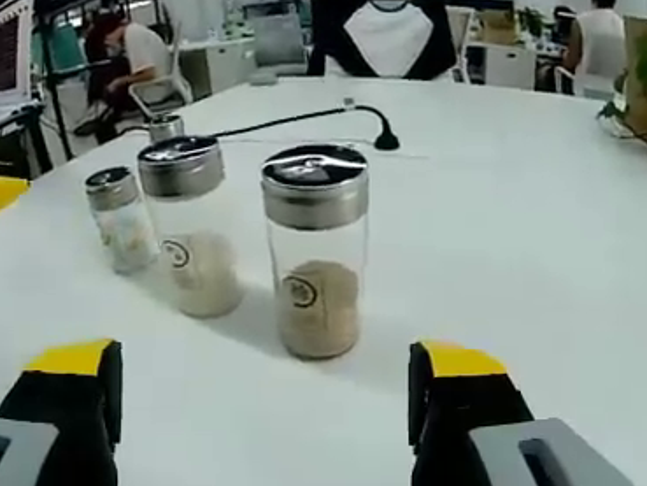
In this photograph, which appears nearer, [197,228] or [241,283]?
[197,228]

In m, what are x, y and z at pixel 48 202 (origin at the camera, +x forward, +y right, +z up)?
(0.412, -0.382, 0.043)

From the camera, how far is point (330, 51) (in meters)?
1.141

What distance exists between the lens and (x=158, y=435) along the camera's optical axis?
0.175m

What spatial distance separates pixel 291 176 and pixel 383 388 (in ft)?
0.441

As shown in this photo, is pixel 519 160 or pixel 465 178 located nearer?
pixel 465 178

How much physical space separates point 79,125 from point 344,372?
235.6 centimetres

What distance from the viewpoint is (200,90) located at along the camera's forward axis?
3241mm

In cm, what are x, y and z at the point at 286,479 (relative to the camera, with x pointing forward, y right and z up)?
(16.0, -1.3, -12.1)

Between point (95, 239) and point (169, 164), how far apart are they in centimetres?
21.8

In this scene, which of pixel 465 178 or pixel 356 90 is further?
pixel 356 90

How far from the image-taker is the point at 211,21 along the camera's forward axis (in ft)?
16.637

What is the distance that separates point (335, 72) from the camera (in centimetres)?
115.8

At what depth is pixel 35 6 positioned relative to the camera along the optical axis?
110.8 cm

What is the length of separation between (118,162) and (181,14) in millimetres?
5957

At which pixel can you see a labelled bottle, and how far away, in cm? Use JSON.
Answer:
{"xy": [316, 250], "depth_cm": 17.9}

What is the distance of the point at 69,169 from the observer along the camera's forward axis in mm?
514

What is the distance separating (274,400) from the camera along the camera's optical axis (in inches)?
7.92
